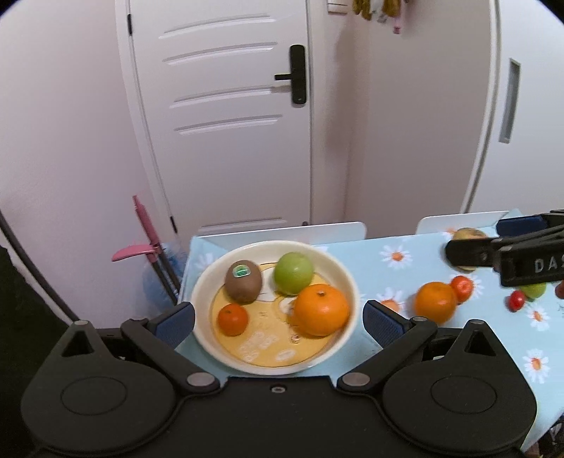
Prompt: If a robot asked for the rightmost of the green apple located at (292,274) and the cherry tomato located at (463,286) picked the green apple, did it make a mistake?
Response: yes

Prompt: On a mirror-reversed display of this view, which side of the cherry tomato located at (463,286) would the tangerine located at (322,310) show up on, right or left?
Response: right

